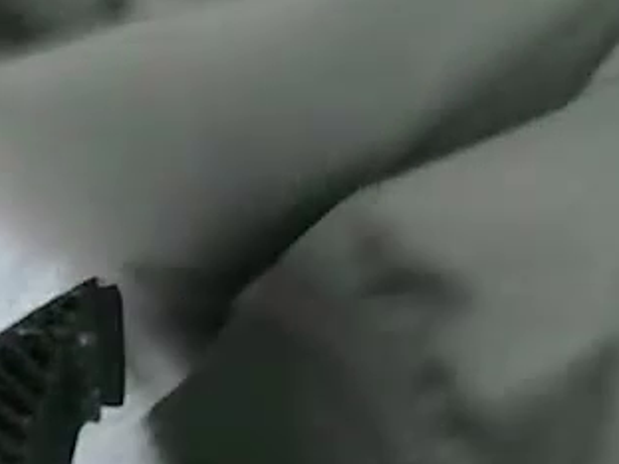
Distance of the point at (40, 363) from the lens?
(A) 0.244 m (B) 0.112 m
B
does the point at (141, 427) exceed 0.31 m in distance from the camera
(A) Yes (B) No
B
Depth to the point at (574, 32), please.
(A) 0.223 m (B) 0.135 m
B
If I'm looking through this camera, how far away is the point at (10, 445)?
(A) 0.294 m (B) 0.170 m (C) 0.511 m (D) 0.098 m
D
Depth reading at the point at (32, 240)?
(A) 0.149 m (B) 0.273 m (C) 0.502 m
A
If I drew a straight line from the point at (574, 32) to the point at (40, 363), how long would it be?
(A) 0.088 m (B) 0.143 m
A
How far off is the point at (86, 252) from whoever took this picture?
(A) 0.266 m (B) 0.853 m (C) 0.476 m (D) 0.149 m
D
